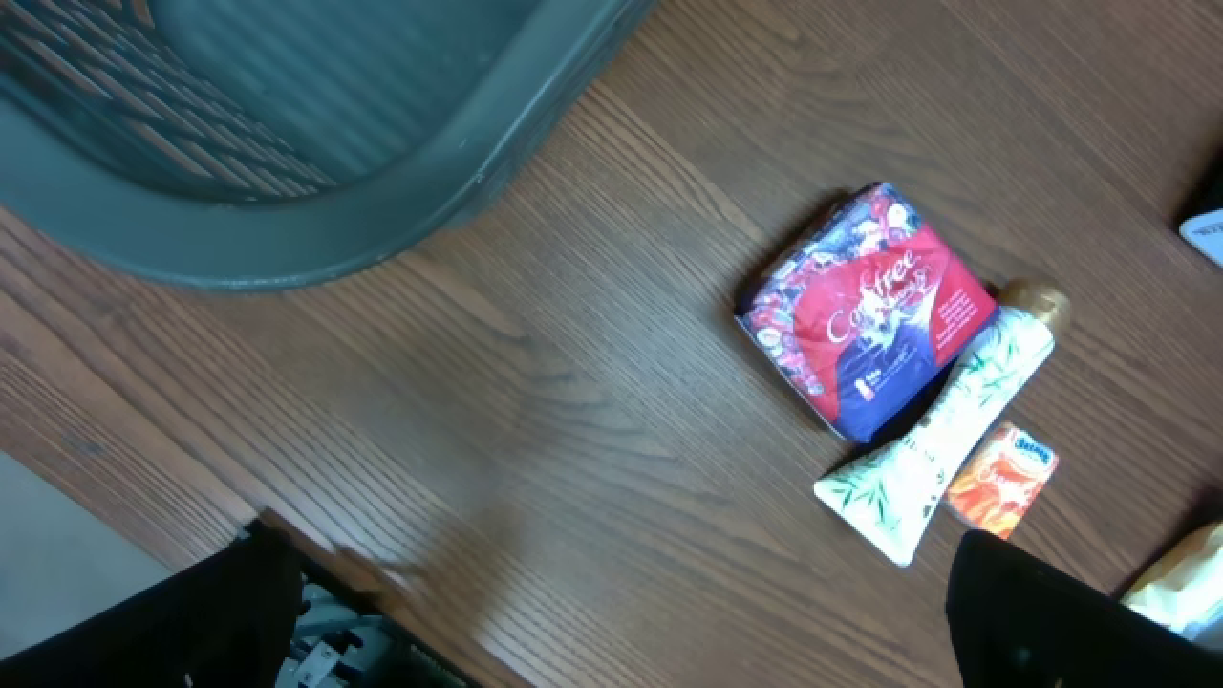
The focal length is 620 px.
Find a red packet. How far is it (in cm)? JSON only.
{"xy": [1000, 480], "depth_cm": 42.7}
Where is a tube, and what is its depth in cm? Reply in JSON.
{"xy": [885, 490], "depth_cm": 40.4}
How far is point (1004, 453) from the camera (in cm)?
42.6
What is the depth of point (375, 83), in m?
0.40
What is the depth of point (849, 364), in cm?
37.8
